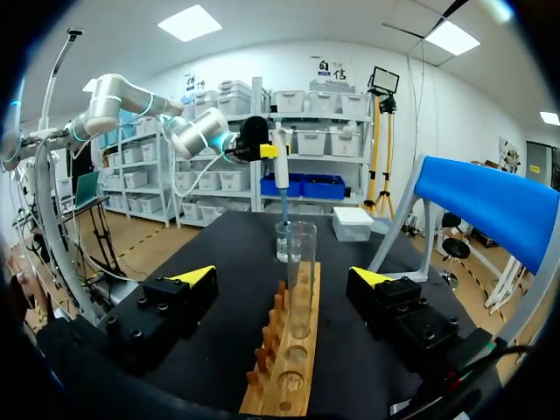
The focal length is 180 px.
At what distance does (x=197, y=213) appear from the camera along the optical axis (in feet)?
7.367

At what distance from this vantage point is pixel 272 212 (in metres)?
2.121

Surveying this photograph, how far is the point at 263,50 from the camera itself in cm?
190.3

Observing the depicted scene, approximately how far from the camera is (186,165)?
8.135 ft

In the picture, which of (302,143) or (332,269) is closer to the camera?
(332,269)

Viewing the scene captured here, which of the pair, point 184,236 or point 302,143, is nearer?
point 302,143

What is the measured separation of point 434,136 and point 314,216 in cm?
254.3

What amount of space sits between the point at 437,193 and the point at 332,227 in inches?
16.78

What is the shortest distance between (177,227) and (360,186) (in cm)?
253.6

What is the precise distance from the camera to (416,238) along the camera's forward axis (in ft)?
6.547

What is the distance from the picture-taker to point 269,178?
2.146m

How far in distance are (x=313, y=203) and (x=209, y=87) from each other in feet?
7.394

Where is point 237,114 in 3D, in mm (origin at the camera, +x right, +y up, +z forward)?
(-504, 981, 1798)

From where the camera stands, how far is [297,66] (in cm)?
192.0

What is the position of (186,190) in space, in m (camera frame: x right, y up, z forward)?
(-1.214, 0.177, 2.083)

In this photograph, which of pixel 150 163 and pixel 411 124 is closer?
pixel 411 124

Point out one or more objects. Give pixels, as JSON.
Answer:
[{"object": "test tube", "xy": [299, 263]}]

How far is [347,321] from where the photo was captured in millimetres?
248
